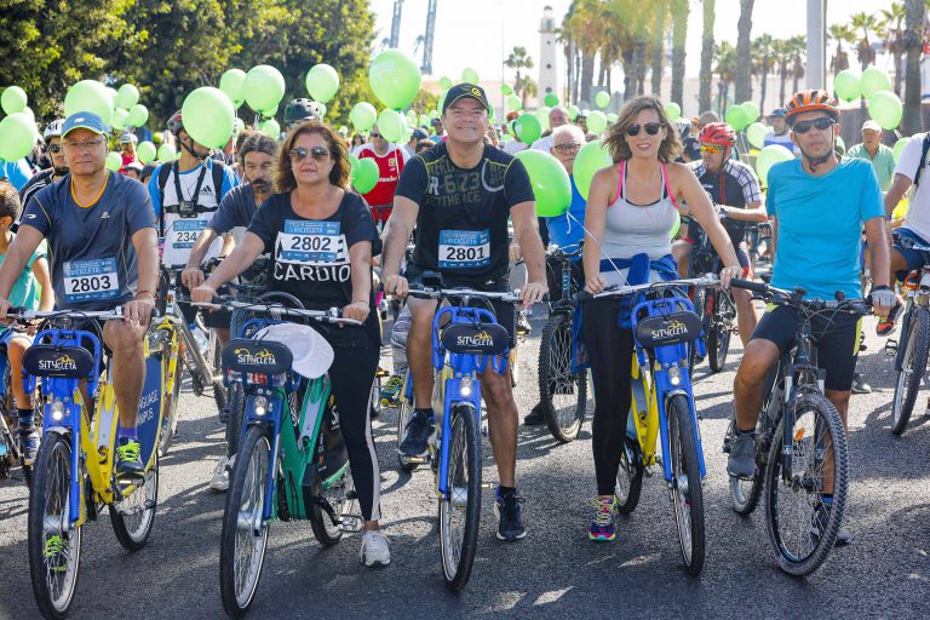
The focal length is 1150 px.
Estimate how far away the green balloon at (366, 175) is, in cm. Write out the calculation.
Opposite edges: (366, 157), (366, 193)
Actual size ~ 37.1 cm
Size in the image = 193 - 157 = 36 px
Depth = focal length * actual size / size in the image = 1150 * 37.1 / 36 = 1185.1 cm
